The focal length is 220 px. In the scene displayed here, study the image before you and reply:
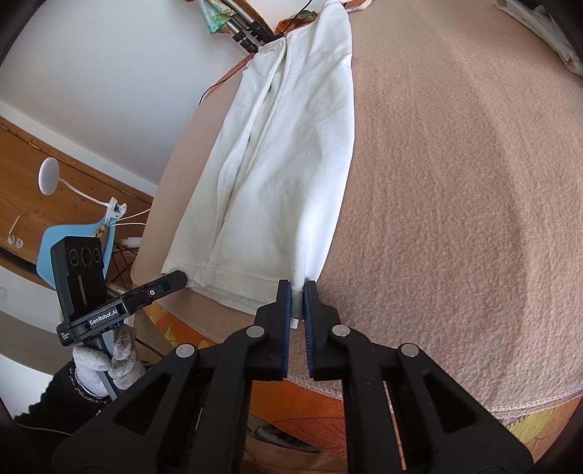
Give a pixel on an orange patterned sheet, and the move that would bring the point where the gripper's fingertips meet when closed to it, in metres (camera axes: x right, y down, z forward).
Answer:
[321,405], offset (0.015, 0.067, -0.027)

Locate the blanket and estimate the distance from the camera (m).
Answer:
(456,182), 0.098 m

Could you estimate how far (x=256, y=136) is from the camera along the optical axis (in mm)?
210

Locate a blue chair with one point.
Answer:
(53, 236)

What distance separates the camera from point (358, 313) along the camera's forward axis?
111mm

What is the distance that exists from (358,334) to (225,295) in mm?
124

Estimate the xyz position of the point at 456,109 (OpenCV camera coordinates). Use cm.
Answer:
(11.0, -8.1, 10.4)

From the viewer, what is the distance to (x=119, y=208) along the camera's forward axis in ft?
2.067

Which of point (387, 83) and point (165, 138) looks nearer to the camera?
point (387, 83)

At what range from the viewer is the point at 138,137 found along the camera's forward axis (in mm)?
864

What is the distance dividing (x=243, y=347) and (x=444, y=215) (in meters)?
0.112

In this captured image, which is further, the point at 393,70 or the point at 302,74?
the point at 302,74

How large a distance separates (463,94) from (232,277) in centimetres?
22.3

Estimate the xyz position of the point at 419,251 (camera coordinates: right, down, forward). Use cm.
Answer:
(6.5, 1.1, 10.2)

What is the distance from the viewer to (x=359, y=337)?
75 millimetres

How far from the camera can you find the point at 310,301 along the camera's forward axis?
10.1 cm

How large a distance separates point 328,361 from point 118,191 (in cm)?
170.7

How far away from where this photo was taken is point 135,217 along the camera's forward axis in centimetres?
129.5

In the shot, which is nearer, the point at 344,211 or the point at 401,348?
the point at 401,348

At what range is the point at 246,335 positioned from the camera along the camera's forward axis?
77mm
